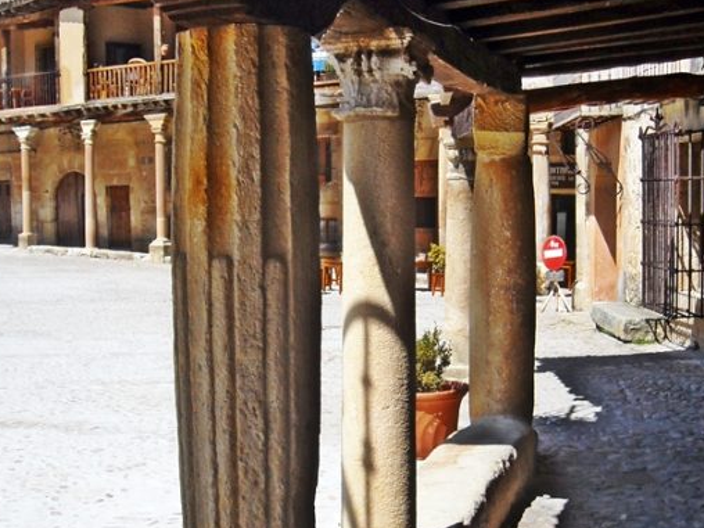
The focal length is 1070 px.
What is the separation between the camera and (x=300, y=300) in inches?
104

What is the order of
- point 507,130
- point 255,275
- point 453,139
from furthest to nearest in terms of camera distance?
point 453,139
point 507,130
point 255,275

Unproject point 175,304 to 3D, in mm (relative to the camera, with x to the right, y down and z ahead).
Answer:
(-432, 98, 2615)

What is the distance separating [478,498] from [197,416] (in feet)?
8.38

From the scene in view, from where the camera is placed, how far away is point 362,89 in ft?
12.9

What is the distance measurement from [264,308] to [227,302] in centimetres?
9

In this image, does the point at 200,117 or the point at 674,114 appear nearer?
the point at 200,117

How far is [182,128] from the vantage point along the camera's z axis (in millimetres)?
2630

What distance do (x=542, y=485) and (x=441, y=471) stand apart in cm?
136

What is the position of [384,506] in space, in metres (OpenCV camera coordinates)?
(0.12, 0.89, 3.90)

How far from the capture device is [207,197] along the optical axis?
2.58m

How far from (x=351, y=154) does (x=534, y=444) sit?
3.08 m

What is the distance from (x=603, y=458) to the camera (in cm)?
712

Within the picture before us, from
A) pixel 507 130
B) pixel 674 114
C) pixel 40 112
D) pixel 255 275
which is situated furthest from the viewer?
pixel 40 112

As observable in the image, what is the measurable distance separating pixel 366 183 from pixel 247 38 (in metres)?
1.40

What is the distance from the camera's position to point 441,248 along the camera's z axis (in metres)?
18.6

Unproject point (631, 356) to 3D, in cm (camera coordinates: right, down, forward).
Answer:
(307, 102, 1177)

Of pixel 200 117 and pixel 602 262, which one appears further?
pixel 602 262

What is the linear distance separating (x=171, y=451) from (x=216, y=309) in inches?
203

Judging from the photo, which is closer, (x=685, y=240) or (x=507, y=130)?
(x=507, y=130)

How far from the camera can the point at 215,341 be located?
8.39 ft

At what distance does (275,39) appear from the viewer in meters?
2.65

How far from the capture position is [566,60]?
21.5 ft
